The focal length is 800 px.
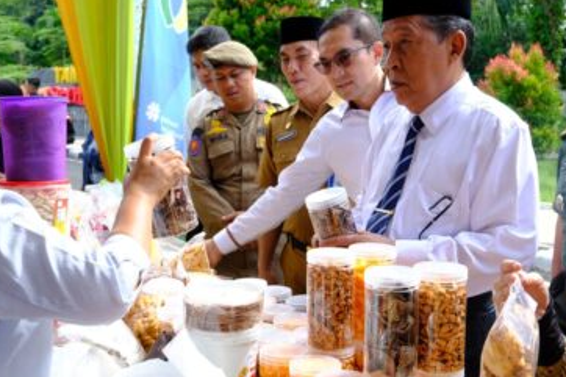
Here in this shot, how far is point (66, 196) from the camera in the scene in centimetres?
200

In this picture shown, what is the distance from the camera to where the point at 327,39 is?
379cm

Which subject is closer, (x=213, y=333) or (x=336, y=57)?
(x=213, y=333)

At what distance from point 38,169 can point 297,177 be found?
1.71 m

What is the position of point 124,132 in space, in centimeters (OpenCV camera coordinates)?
(-57, -20, 290)

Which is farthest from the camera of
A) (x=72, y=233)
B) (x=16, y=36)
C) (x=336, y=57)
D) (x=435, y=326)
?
(x=16, y=36)

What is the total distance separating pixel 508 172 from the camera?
2474 mm

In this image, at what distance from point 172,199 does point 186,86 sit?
3.24 ft

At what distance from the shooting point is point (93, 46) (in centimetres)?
286

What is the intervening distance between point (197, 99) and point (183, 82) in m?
2.94

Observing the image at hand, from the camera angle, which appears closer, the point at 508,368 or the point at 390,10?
the point at 508,368

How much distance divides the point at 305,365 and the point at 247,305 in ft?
0.60

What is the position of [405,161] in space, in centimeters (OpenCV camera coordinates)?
(41, -9, 269)

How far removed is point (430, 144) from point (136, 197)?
46.5 inches

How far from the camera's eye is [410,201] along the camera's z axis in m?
2.64

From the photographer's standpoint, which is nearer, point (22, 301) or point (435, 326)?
point (22, 301)

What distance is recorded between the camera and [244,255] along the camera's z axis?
475 centimetres

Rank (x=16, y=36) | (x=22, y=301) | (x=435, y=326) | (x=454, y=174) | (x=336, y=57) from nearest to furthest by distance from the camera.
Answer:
(x=22, y=301) → (x=435, y=326) → (x=454, y=174) → (x=336, y=57) → (x=16, y=36)

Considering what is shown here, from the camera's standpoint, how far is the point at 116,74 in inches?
113

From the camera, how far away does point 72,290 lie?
4.59 feet

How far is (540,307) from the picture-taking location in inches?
62.2

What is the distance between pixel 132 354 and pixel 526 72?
15676 mm

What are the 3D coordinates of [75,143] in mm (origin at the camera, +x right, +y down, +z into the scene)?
(-4762, -1037, 18483)
